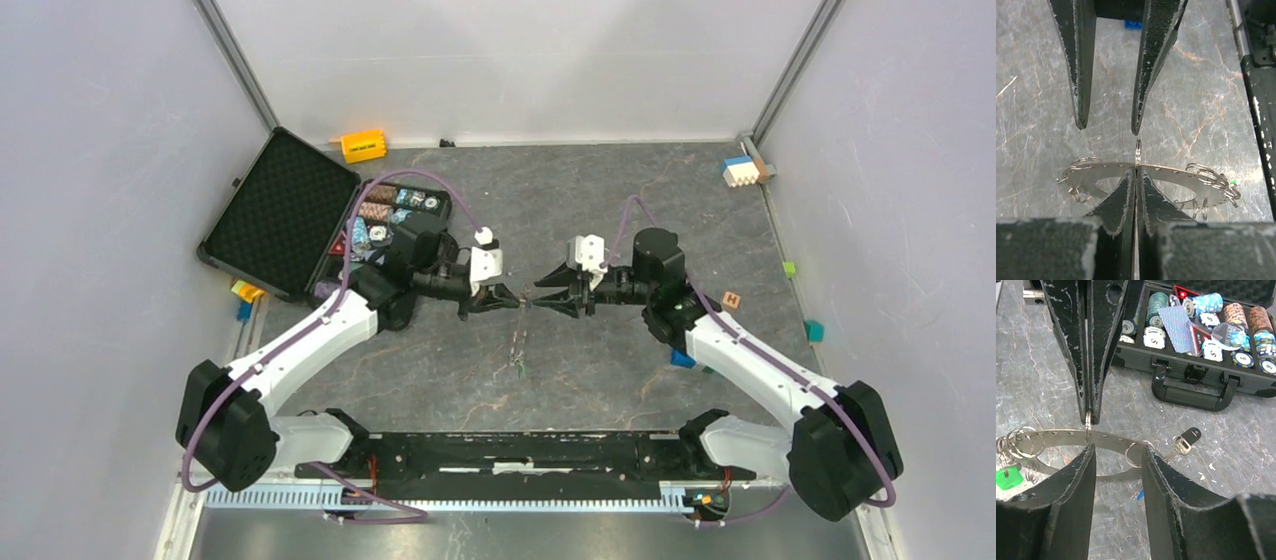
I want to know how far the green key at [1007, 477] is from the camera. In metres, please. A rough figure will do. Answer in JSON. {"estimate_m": 0.32}
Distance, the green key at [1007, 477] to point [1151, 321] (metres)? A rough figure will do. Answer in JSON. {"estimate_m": 0.34}
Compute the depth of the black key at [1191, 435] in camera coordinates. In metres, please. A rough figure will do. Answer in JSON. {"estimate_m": 0.41}
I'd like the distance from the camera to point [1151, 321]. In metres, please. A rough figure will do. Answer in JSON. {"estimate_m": 0.45}
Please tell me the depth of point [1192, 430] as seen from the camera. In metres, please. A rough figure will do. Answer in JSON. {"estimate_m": 0.41}
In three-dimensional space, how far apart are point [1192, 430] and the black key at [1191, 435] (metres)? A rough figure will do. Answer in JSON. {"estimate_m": 0.01}
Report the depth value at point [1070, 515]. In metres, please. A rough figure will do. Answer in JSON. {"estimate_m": 0.07}
